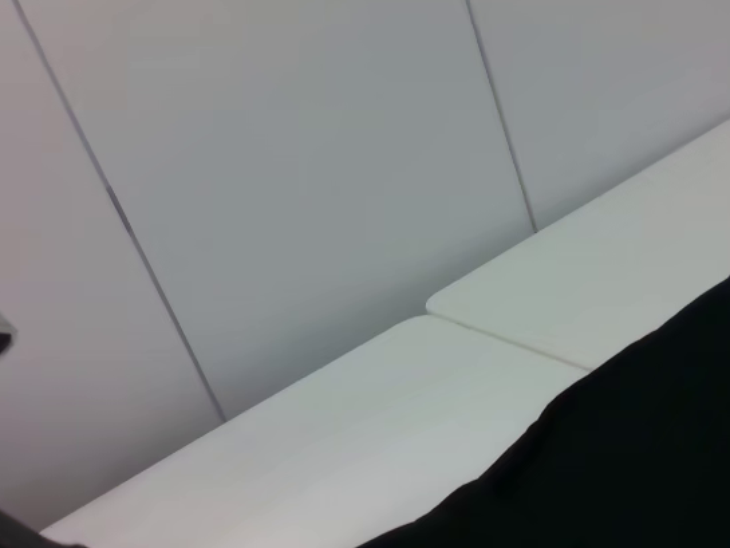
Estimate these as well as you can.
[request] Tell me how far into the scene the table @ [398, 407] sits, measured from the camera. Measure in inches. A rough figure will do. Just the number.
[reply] 25
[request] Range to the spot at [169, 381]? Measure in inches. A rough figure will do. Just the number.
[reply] 31
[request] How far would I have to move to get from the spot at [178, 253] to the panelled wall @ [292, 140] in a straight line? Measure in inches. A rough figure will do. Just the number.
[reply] 6
